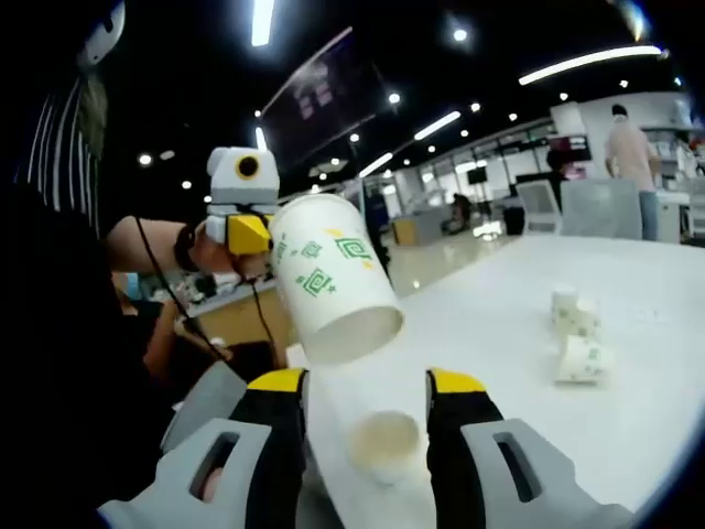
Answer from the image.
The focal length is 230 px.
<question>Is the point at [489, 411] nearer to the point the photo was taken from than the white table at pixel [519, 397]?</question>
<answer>yes</answer>
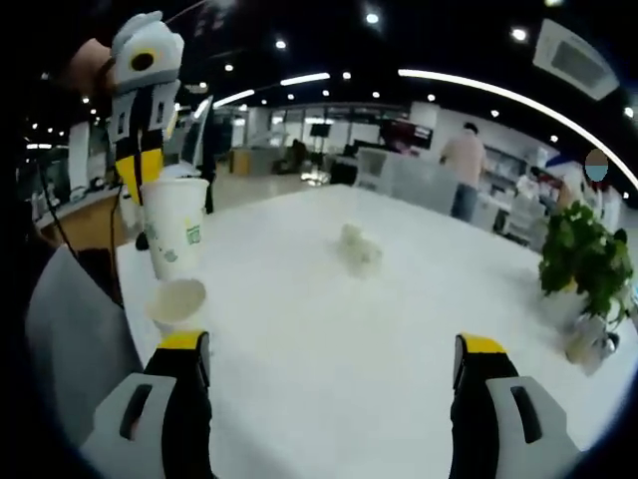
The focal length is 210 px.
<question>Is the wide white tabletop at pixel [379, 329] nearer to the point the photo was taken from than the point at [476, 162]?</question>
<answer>yes</answer>
